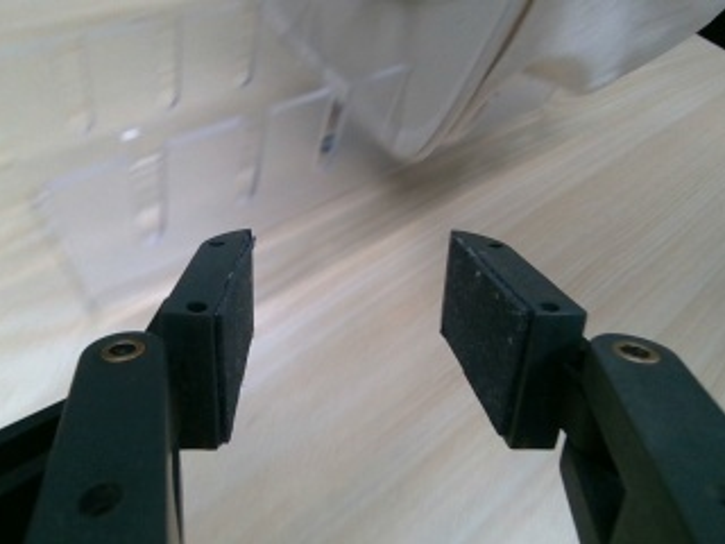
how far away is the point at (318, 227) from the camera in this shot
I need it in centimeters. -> Around 23.0 cm.
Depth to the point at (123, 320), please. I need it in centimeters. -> Around 18.1 cm.
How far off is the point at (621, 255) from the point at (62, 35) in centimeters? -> Around 33.4 cm.
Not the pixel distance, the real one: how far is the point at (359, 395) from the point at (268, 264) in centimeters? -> Around 6.8 cm.
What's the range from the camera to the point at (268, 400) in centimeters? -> Around 17.8 cm.
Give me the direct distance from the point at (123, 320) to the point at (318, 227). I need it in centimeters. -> Around 9.5 cm.
